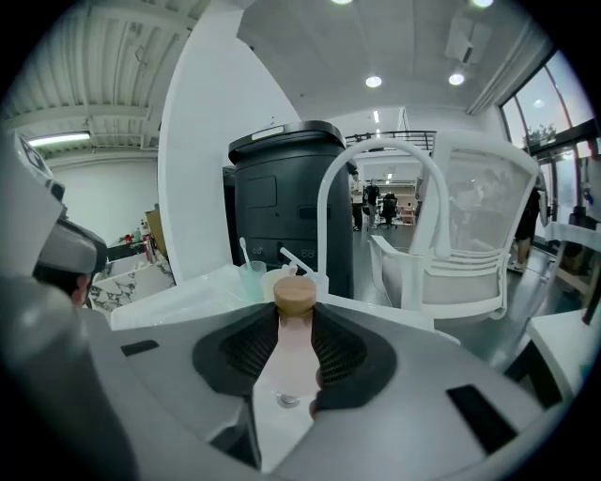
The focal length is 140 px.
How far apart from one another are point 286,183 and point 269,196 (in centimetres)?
9.1

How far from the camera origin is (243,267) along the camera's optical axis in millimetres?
386

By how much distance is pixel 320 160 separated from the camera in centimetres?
47.4

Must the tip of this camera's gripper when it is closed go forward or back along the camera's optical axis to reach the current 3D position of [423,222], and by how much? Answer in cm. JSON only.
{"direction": "forward", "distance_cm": 19.5}

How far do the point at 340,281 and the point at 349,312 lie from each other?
516 millimetres

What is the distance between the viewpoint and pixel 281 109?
2.015 metres

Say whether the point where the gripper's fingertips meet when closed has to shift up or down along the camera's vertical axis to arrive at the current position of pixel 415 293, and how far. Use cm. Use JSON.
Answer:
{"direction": "down", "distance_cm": 10.8}

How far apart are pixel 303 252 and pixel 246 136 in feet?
1.656

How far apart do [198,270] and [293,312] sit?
1.835 feet

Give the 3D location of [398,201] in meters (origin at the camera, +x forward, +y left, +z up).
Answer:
(4.290, -3.496, 1.247)

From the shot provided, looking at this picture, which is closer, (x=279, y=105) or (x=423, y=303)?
(x=423, y=303)

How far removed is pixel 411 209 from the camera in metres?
4.064

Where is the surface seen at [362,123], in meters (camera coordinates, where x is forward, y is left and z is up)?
(4.123, -2.358, 4.181)

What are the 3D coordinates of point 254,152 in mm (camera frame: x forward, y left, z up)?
(532, 185, 356)

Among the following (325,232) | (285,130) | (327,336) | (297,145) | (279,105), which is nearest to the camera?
(327,336)

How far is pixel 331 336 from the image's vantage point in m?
0.080

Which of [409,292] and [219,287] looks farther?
[219,287]

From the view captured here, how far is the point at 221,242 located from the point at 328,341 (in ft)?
2.001

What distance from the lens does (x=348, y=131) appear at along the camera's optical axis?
447.8 cm

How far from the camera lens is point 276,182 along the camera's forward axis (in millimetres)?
527

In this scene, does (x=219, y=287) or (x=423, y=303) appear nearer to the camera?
(x=423, y=303)

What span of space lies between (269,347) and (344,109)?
20.246ft

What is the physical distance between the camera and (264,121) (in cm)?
166.1

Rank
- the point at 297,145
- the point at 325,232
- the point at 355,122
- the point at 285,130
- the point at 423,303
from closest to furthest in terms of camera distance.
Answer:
1. the point at 325,232
2. the point at 423,303
3. the point at 285,130
4. the point at 297,145
5. the point at 355,122

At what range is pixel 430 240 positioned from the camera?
0.299 meters

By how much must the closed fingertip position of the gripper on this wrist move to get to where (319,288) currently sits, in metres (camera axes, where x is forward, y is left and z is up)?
(0.155, -0.047, -0.047)

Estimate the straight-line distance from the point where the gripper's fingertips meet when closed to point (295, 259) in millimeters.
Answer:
181
